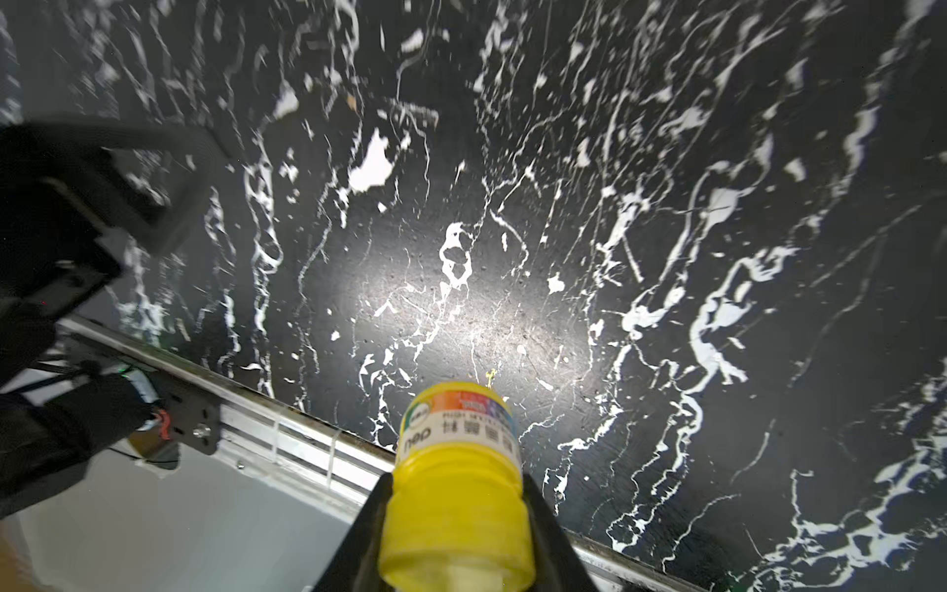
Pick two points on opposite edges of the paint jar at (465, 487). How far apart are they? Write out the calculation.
True span ≈ 2.9 cm
Endpoints: (393, 487), (522, 487)
Span in pixels = 522 - 393 = 129 px
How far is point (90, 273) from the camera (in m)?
0.15
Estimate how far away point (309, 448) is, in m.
0.32
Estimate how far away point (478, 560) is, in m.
0.06
